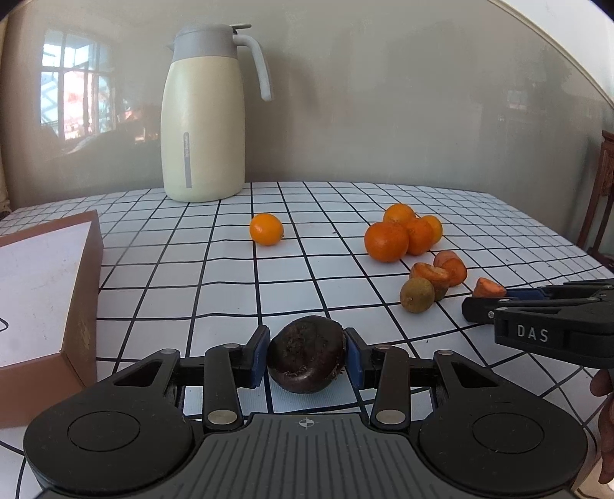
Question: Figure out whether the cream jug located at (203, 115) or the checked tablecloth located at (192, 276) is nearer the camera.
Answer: the checked tablecloth

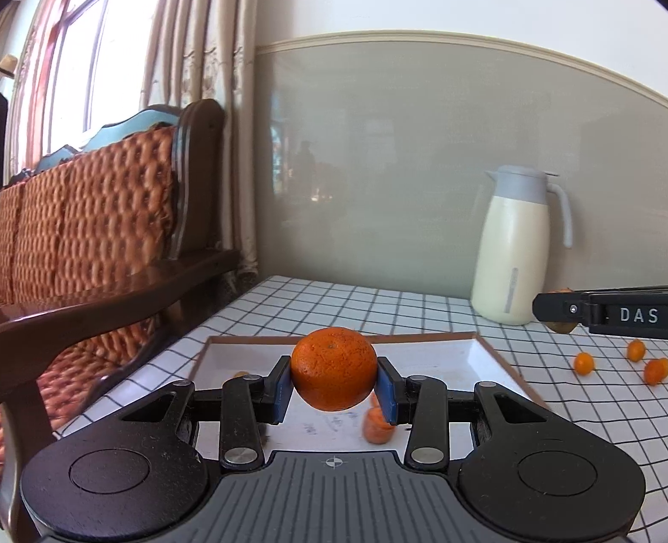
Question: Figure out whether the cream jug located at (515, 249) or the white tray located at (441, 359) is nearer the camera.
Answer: the white tray

